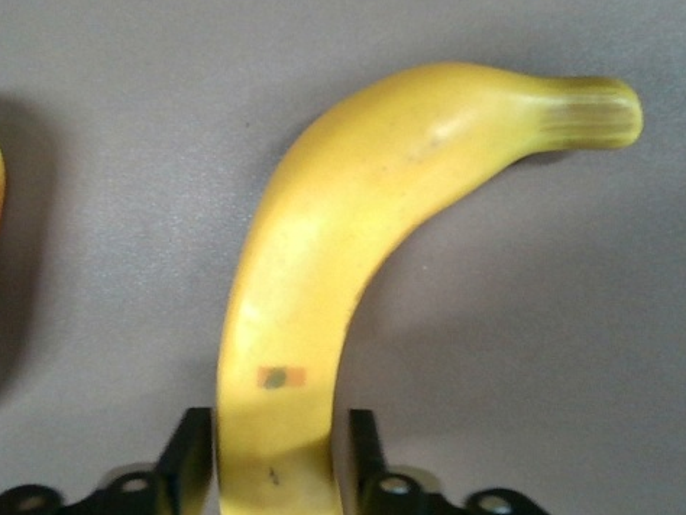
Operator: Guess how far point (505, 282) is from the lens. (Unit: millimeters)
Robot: 168 millimeters
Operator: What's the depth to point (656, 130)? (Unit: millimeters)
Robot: 159 millimeters
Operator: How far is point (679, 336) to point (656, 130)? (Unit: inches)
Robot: 2.3 inches
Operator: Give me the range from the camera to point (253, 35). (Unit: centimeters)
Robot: 16.3 centimeters
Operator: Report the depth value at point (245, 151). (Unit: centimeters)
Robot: 16.8 centimeters
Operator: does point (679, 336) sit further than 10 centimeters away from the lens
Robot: yes
